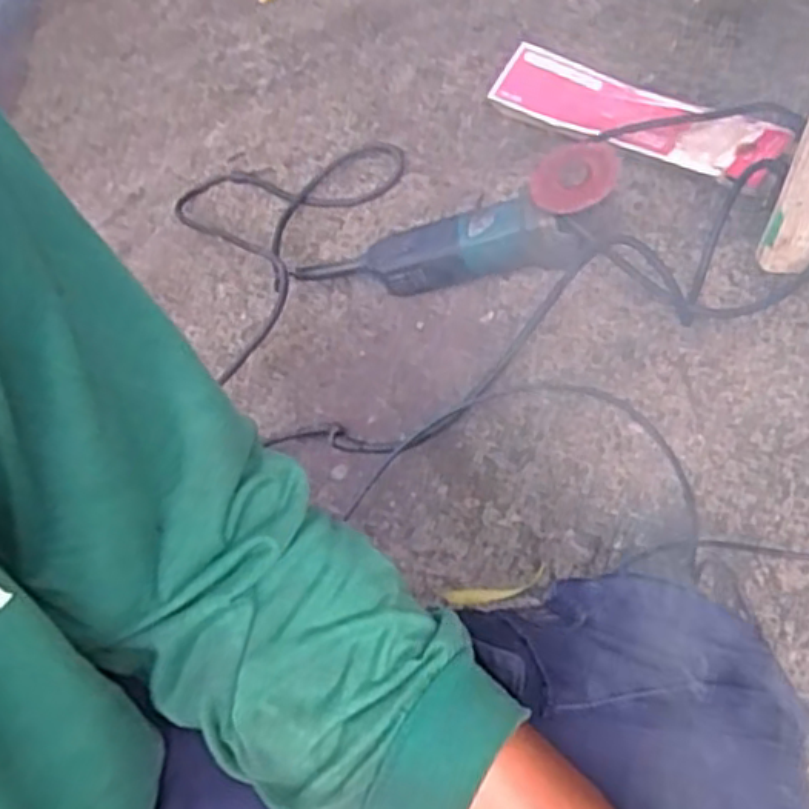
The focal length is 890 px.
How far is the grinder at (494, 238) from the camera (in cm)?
86.8
